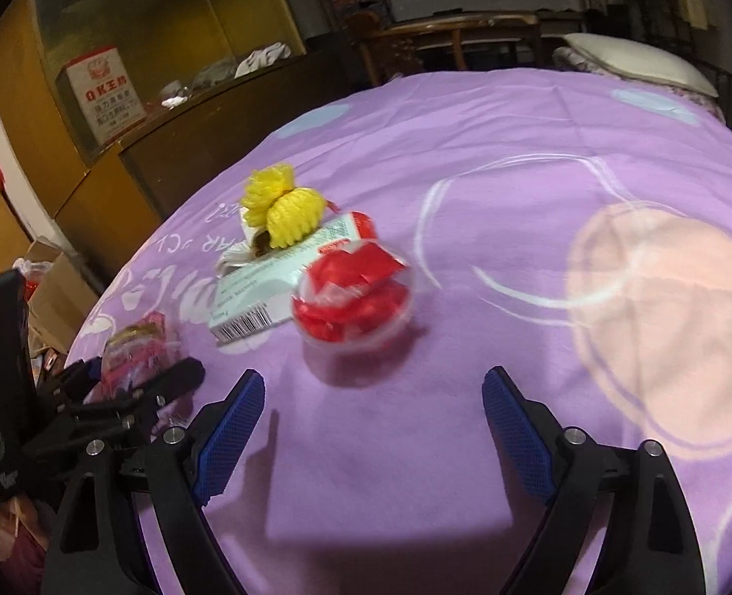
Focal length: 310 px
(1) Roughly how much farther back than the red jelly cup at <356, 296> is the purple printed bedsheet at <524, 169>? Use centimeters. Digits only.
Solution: 5.7
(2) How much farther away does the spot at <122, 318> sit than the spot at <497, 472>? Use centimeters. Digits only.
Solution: 16.0
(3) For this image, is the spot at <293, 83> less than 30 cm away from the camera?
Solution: No.
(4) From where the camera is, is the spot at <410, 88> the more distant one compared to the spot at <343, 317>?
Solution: Yes.
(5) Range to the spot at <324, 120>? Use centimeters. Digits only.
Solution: 46.3
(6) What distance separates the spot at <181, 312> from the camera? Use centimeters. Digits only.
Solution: 21.4
